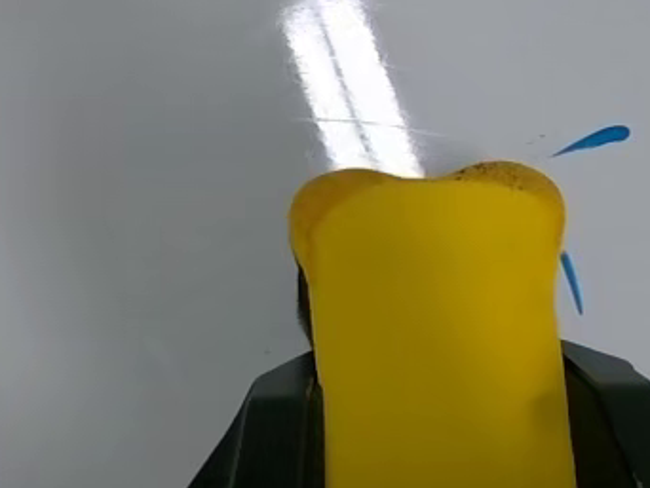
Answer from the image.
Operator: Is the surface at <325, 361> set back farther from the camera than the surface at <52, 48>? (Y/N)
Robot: N.
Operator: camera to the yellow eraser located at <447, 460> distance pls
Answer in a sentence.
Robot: The yellow eraser located at <447, 460> appears at a camera distance of 2.9 inches.
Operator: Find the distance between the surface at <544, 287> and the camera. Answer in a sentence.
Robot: The camera is separated from the surface at <544, 287> by 3.4 inches.
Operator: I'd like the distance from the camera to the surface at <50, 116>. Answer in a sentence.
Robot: The surface at <50, 116> has a depth from the camera of 4.9 inches.
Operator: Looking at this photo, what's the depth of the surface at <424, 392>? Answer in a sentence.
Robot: In camera coordinates, the surface at <424, 392> has a depth of 3.0 inches.
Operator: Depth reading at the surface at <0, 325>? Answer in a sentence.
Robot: The distance from the camera to the surface at <0, 325> is 4.5 inches.
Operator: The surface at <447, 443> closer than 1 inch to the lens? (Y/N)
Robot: N.
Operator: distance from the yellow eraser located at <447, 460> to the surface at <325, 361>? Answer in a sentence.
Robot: The distance separating the yellow eraser located at <447, 460> and the surface at <325, 361> is roughly 0.7 inches.
